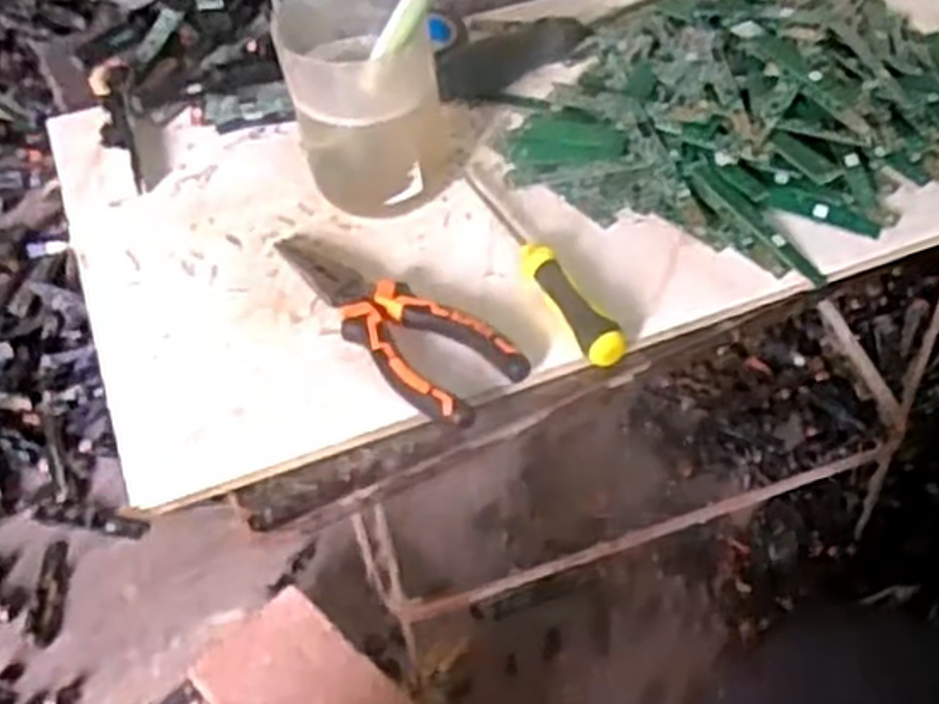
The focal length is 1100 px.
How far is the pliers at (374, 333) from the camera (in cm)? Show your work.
Edge pixels: (277, 248), (529, 374)
Real span parallel to the image plane ~ 13.8 cm
Apparent span = sqrt((529 - 277)**2 + (374 - 248)**2) = 282 px
Depth = focal length * real span / apparent span = 1100 * 13.8 / 282 = 53.8 cm
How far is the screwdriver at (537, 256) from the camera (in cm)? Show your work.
Edge pixels: (468, 166), (617, 364)
Real span parallel to the image plane ~ 12.8 cm
Apparent span = sqrt((617 - 468)**2 + (364 - 166)**2) = 248 px
Depth = focal length * real span / apparent span = 1100 * 12.8 / 248 = 56.8 cm
